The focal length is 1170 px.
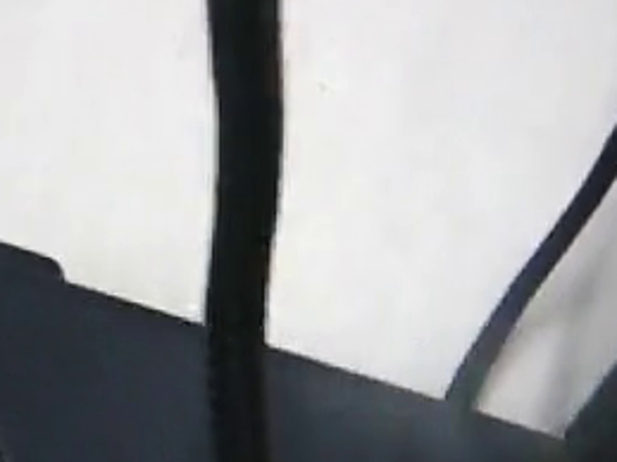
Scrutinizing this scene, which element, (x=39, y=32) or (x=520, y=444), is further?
(x=39, y=32)

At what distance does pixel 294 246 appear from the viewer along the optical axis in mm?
340

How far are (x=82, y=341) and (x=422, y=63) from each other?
0.16m

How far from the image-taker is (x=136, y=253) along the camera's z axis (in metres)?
0.34

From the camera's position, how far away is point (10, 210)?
353 millimetres

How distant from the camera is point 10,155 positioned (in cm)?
36.4

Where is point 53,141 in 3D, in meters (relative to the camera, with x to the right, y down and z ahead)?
(-0.079, -0.027, 0.366)

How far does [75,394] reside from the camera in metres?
0.26

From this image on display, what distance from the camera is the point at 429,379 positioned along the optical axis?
31.6cm

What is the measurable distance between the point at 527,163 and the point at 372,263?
5.8 cm

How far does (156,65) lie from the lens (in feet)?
1.24

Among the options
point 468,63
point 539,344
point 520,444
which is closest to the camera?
point 520,444

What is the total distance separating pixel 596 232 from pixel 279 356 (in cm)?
12.1

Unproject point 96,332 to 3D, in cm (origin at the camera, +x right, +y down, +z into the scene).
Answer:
(-4.8, 2.3, 26.7)

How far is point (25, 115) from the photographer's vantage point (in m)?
0.37

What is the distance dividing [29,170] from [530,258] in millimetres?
153

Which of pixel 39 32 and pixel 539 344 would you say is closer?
pixel 539 344

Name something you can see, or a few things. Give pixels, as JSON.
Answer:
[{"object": "black cord", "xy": [246, 353]}]
